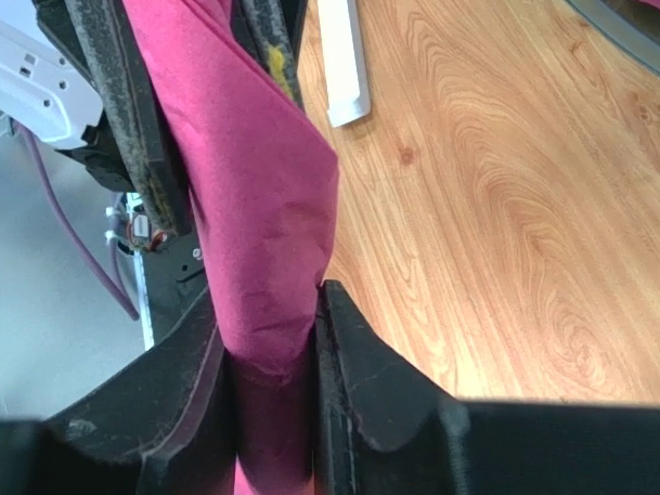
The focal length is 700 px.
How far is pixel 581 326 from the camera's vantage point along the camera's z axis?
44.5 centimetres

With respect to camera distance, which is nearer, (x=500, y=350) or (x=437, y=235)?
(x=500, y=350)

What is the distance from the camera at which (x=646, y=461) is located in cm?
3.4

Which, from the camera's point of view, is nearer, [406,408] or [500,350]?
[406,408]

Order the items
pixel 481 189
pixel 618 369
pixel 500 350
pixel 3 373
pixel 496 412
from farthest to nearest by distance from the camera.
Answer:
pixel 3 373 → pixel 481 189 → pixel 500 350 → pixel 618 369 → pixel 496 412

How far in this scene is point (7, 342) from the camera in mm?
738

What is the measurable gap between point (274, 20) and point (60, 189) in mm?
755

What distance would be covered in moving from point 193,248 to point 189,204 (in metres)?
0.54

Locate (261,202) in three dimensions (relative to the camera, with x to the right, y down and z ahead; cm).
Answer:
(-0.9, -0.6, 9.1)

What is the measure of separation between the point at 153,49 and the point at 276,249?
0.104ft

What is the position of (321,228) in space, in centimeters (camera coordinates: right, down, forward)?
(-0.1, -0.3, 9.9)

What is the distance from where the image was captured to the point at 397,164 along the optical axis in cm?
55.2

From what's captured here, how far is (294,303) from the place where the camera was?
10.3 cm

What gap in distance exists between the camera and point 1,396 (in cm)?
71.3

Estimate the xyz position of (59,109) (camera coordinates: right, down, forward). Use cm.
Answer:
(-20.1, -10.2, 49.9)

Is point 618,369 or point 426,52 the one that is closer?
point 618,369

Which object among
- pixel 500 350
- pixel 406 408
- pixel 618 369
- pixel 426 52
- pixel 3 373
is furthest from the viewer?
pixel 3 373

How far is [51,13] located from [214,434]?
0.10 m

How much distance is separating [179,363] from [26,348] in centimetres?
69.6

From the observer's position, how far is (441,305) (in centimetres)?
49.6

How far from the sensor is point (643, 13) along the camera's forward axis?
0.48 metres

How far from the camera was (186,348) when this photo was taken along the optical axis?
0.332 feet

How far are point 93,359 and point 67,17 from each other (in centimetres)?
57.1
